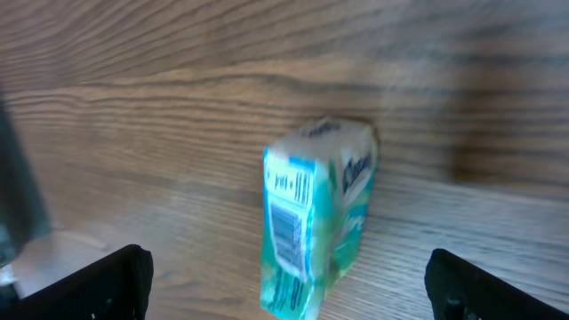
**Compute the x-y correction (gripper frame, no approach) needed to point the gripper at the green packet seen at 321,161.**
It's 0.012 meters to the right and 0.033 meters up.

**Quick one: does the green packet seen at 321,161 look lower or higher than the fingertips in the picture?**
In the picture, the green packet seen at 321,161 appears higher than the fingertips.

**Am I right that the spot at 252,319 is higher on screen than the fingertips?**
No.

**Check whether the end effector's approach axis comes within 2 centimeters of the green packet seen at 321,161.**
No.

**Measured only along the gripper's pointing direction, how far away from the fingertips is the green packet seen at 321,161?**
0.010 meters or so.

